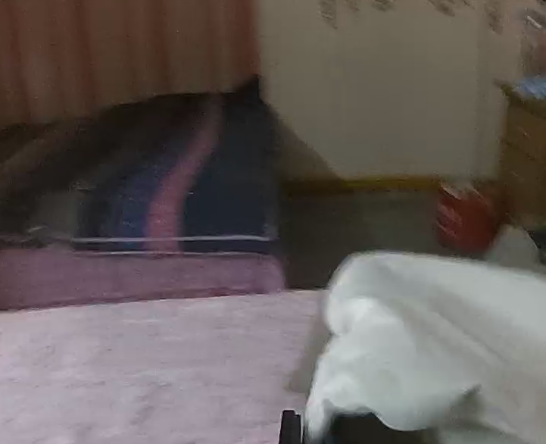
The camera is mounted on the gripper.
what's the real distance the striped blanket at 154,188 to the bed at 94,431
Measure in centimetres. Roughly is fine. 109 cm
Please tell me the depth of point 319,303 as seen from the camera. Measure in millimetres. 397 mm
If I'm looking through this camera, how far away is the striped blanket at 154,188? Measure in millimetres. 1315 mm
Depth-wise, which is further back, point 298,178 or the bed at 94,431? point 298,178
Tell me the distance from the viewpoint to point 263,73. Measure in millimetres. 2406 mm
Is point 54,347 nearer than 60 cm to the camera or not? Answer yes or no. yes
